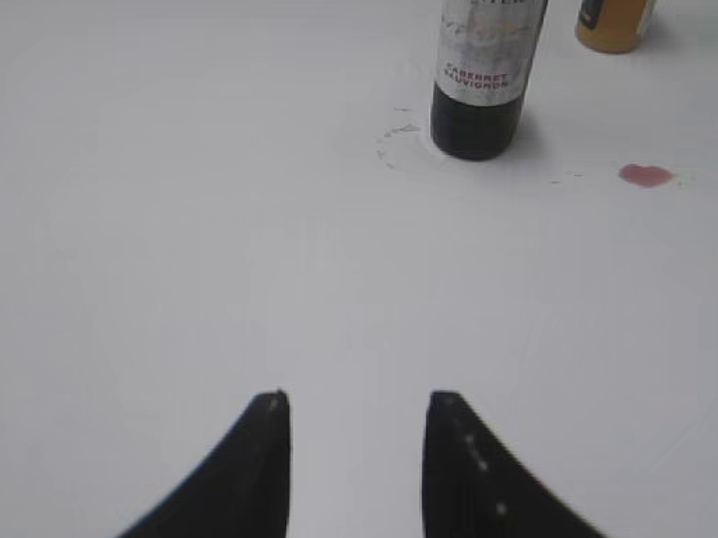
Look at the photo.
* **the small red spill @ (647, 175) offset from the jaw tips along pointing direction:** 0.34 metres
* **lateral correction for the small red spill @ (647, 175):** right
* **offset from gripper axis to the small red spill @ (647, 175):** right 0.19 metres, then down 0.03 metres
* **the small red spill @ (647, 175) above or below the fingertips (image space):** above
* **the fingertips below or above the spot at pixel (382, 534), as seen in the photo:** above
